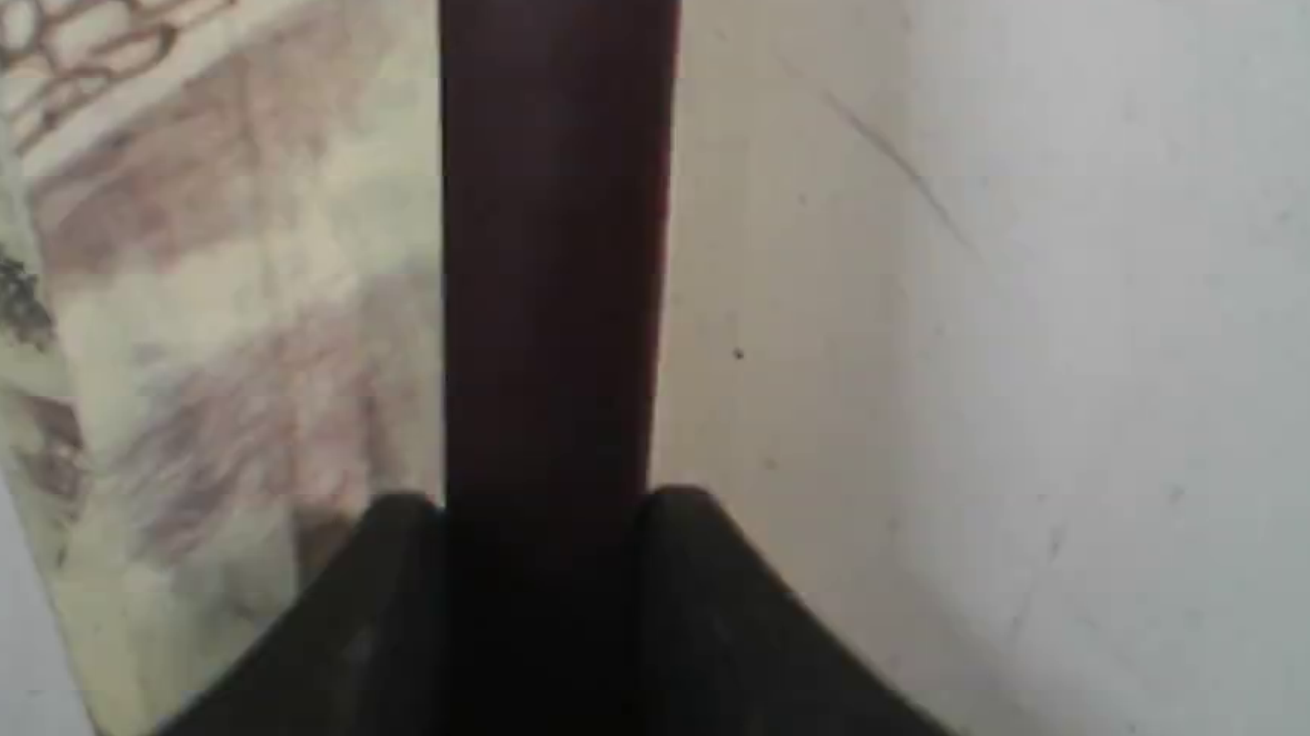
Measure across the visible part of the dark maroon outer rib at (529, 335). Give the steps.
Actual size ≈ 1.5 cm
Edges: (446, 335), (655, 335)
Size in pixels = 655 - 446 = 209 px
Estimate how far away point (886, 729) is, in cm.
7.5
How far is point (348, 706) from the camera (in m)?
0.078
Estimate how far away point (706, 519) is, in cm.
10.7
